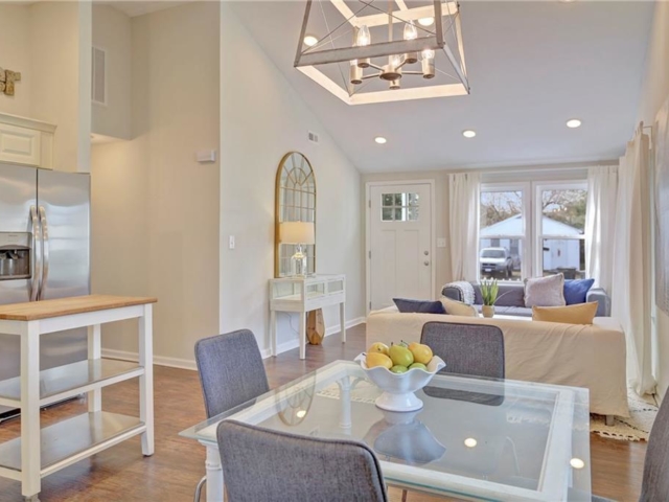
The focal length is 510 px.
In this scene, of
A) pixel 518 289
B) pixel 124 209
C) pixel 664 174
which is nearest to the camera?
pixel 664 174

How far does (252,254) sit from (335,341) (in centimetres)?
166

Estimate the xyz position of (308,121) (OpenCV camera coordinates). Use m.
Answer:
(-0.31, -1.54, 6.10)

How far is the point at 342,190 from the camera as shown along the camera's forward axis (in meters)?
7.00

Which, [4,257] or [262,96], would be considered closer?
[4,257]

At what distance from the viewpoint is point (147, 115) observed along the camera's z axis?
5.01m

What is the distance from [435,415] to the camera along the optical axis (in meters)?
1.68

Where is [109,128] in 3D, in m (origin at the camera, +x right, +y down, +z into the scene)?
(-2.13, -1.16, 4.84)

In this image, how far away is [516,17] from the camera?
4.27 m

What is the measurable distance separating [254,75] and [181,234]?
174cm

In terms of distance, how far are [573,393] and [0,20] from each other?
465cm

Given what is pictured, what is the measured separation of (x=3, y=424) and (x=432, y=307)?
304 cm

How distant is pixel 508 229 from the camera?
6.95 meters

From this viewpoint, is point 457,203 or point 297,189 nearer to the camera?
point 297,189

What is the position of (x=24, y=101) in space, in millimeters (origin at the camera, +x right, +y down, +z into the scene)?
(-2461, -1183, 4059)

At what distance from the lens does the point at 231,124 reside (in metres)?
4.78

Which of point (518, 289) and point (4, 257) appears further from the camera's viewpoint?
point (518, 289)

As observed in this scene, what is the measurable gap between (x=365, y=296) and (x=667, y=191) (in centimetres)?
508

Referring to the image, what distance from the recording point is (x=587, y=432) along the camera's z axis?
4.99 ft

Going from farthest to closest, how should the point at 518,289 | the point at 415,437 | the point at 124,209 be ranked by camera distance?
the point at 518,289 > the point at 124,209 > the point at 415,437

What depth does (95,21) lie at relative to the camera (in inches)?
185

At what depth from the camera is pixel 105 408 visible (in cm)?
369

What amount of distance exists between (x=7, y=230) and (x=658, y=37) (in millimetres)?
4698
